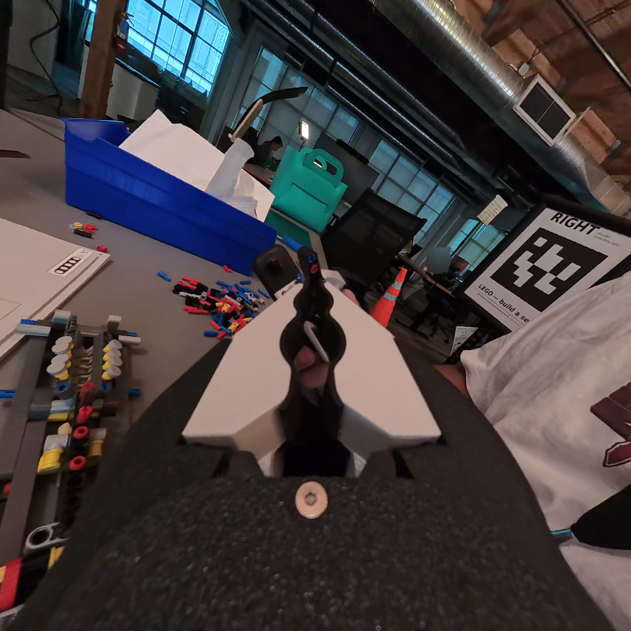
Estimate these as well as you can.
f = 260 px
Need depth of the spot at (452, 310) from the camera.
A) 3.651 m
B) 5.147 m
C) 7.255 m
A
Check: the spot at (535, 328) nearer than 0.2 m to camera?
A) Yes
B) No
B
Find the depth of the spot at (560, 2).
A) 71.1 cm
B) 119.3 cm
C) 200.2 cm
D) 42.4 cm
C
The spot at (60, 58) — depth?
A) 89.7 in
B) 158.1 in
B
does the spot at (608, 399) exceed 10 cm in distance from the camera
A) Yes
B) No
A
